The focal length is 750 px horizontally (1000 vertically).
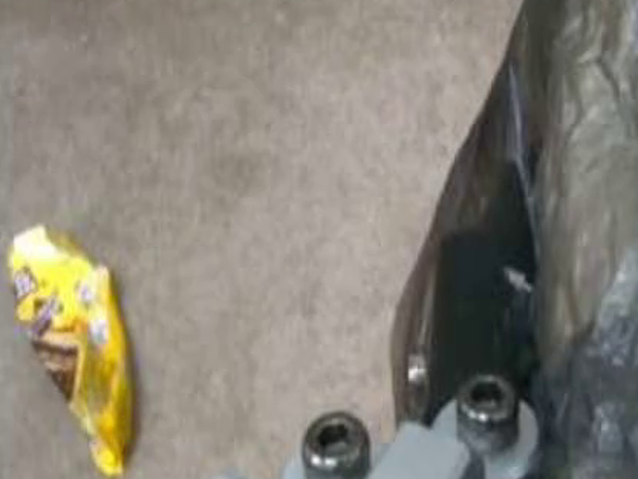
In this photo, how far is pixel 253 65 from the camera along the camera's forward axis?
809 millimetres

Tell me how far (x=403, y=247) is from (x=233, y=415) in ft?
0.582

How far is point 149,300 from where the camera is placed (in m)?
0.679

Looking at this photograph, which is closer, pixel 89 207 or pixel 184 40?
pixel 89 207

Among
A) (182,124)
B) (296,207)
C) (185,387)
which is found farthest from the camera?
(182,124)

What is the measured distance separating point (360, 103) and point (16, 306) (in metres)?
0.333

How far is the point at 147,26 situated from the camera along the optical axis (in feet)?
2.850

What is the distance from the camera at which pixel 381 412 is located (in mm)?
582

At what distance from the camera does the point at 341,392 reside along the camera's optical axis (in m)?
0.598

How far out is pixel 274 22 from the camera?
838 millimetres

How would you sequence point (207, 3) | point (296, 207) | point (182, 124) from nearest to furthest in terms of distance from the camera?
point (296, 207) → point (182, 124) → point (207, 3)

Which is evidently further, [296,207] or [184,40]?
[184,40]

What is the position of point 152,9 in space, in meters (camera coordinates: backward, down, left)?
(-0.883, -0.194, 0.183)

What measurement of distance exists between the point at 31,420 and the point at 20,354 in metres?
0.054

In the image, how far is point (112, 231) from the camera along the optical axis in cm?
72.5

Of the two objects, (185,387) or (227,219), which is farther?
(227,219)

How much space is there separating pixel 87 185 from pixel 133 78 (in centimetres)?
11.6

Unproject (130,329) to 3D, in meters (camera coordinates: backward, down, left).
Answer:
(-0.668, 0.057, 0.154)

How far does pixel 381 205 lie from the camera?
681mm

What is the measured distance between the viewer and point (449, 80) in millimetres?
747

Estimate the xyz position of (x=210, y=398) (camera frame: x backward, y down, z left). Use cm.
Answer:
(-61.9, 9.5, 8.3)

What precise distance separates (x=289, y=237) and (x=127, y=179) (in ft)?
0.577

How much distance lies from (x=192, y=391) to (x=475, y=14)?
41.5 centimetres
